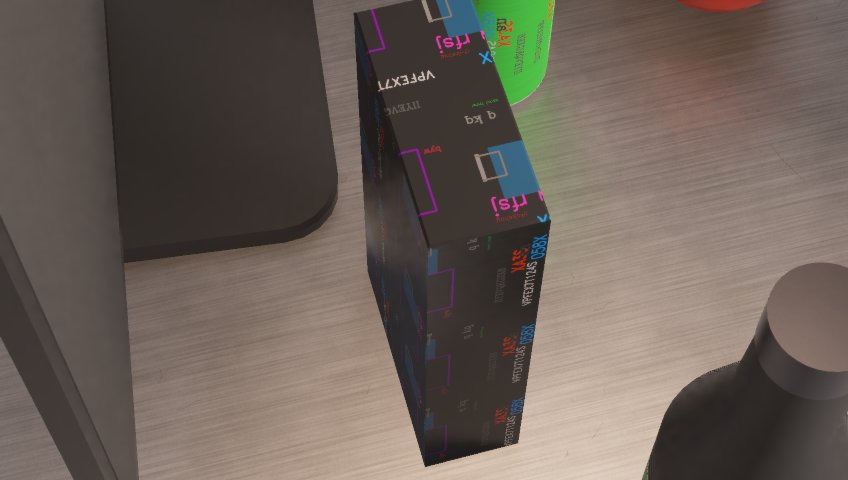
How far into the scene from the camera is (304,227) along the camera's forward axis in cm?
66.7

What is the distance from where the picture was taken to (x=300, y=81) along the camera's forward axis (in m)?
0.700

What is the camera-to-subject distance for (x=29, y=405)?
63.7cm

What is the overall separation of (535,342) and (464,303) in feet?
0.481

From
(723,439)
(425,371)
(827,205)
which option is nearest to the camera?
(723,439)

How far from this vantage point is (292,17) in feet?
2.351

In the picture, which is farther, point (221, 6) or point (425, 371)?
point (221, 6)

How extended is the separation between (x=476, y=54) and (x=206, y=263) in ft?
0.674

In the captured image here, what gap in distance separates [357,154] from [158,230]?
0.300 feet

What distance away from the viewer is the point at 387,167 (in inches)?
20.52

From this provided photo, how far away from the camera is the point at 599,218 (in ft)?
2.229

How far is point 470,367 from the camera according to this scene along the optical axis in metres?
0.554

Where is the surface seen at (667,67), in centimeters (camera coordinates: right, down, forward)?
(10.7, -7.6, 71.7)

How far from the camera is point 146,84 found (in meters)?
0.699

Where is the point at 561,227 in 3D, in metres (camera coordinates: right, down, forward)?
(0.057, -0.005, 0.677)

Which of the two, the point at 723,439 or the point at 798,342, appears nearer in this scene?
the point at 798,342

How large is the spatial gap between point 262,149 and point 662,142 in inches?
6.71
